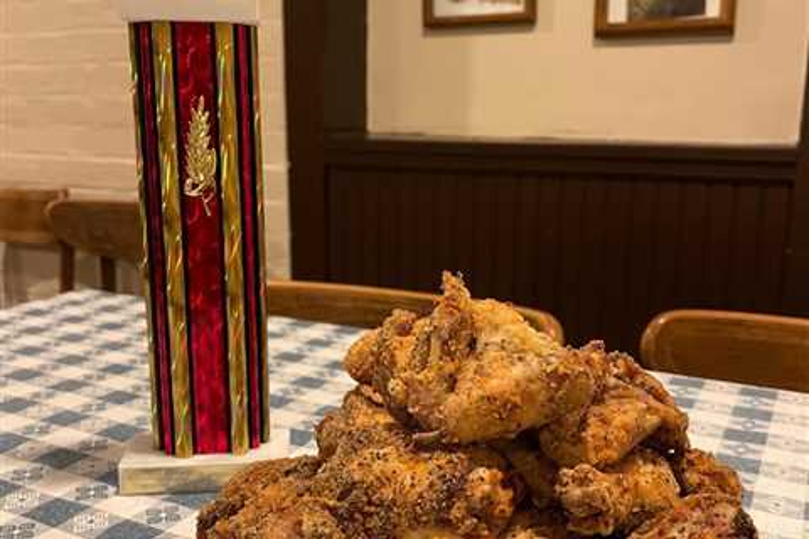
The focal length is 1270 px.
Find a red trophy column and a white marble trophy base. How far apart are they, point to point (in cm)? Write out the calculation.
Red trophy column: pixel (201, 234), depth ≈ 68.2 cm
White marble trophy base: pixel (187, 470), depth ≈ 68.7 cm
Difference in the image plane ≈ 12.7 cm
Depth difference = 68.7 - 68.2 = 0.5 cm
Straight-line distance = √(difference in the image plane² + depth difference²) = √(12.7² + 0.5²) = 12.7 cm
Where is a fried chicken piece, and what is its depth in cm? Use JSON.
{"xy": [471, 371], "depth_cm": 53.5}
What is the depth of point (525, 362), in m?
0.531
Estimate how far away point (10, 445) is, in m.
0.735
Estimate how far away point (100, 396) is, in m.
0.807
